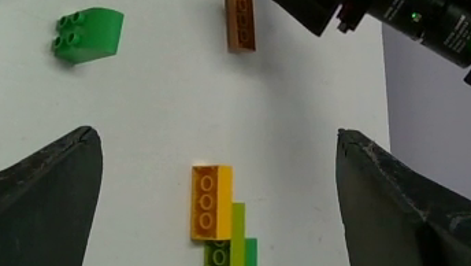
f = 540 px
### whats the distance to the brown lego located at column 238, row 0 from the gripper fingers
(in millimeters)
417

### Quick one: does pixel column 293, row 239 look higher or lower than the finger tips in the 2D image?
lower

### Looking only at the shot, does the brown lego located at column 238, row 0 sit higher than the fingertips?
yes

